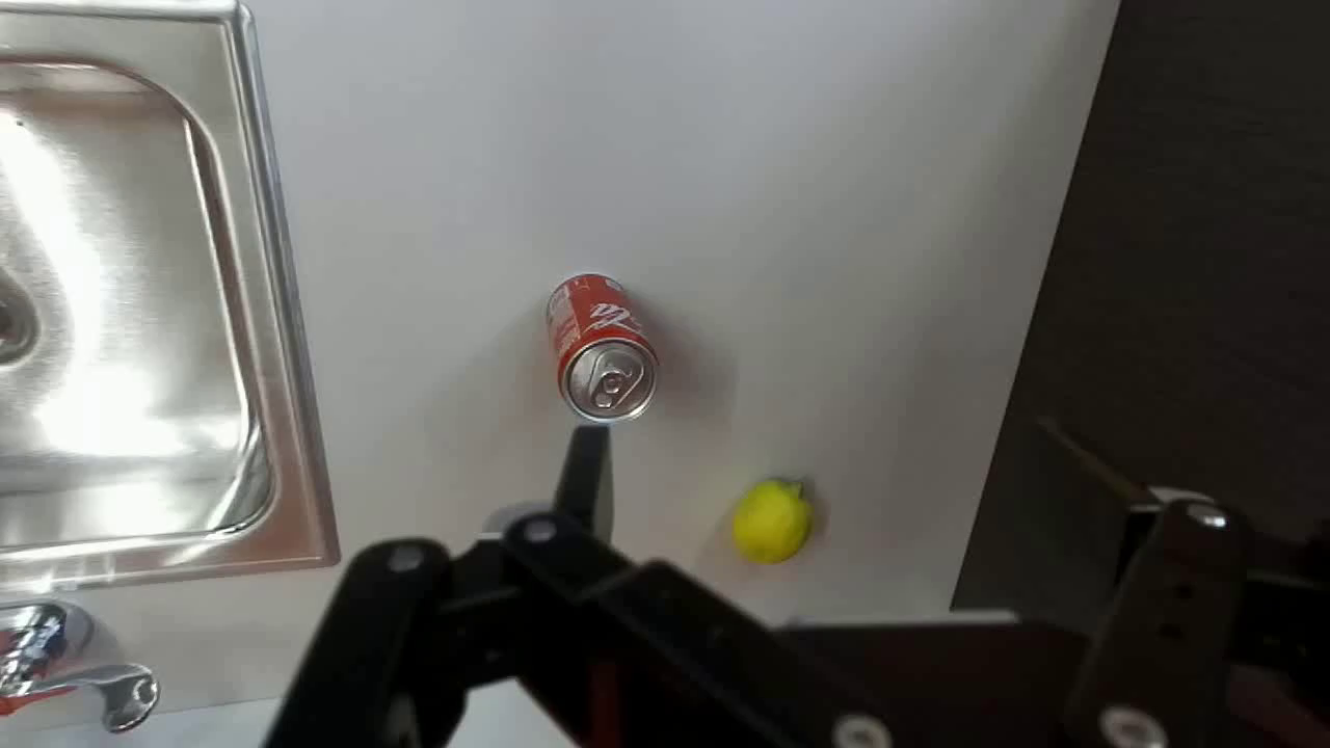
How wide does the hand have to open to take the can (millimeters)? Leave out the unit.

50

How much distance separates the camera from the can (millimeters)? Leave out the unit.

409

